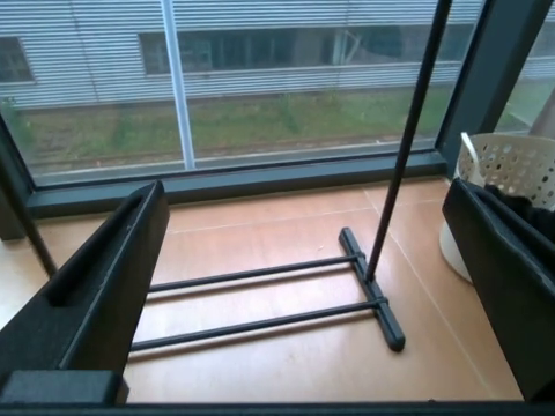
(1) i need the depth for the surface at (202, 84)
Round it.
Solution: 117 cm.
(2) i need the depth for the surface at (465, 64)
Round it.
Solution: 127 cm.
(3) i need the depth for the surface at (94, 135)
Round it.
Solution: 122 cm.
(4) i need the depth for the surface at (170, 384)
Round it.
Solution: 83 cm.
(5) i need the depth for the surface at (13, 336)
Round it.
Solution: 13 cm.
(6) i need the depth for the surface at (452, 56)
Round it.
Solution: 126 cm.
